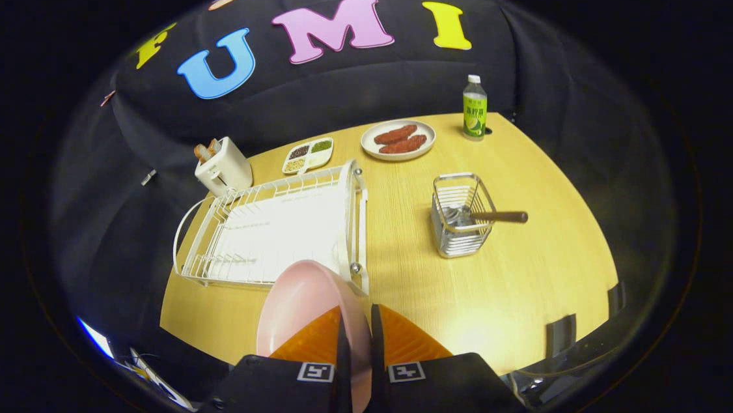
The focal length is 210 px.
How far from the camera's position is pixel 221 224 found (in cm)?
49.4

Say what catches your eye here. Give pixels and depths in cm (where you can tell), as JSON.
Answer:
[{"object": "dish rack", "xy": [281, 223], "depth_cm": 43.9}, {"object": "pink plate", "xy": [303, 305]}]

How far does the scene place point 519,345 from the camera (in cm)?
16.6

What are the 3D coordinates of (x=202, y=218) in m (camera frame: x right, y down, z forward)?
(-0.556, 0.033, 0.566)

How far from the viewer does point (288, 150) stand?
0.695 m

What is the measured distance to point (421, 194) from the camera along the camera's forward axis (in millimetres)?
407

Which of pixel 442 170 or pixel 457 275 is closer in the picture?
pixel 457 275

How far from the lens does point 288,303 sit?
205 millimetres

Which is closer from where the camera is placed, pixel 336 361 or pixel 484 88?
pixel 336 361

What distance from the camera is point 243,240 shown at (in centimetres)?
43.4

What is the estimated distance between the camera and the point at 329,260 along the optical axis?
1.147ft

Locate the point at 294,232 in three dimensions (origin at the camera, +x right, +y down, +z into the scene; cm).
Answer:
(-14.6, 5.8, 41.3)

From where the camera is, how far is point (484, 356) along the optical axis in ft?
0.576

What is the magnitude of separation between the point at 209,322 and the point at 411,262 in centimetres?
44.6

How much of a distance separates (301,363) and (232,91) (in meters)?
0.877

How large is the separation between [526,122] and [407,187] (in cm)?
82.6

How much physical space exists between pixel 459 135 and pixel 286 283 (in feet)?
1.890

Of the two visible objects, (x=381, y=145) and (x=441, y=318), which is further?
(x=381, y=145)
